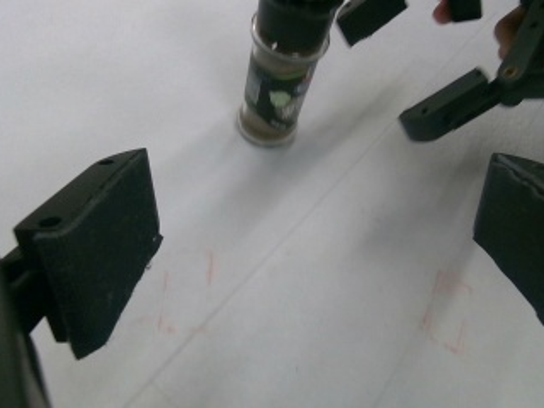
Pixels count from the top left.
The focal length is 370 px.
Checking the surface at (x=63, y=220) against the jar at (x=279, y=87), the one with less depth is the surface at (x=63, y=220).
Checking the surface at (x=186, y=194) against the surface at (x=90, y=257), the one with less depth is the surface at (x=90, y=257).
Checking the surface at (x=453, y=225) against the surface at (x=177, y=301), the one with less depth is the surface at (x=177, y=301).
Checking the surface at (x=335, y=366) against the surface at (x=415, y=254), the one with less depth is the surface at (x=335, y=366).
